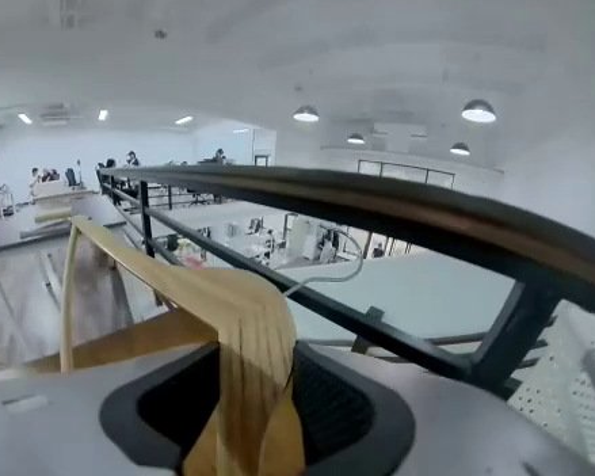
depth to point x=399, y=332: 317 millimetres
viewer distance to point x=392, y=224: 268 millimetres
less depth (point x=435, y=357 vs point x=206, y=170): point x=435, y=357
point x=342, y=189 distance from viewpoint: 297 millimetres
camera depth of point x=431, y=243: 246 millimetres
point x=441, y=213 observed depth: 229 millimetres
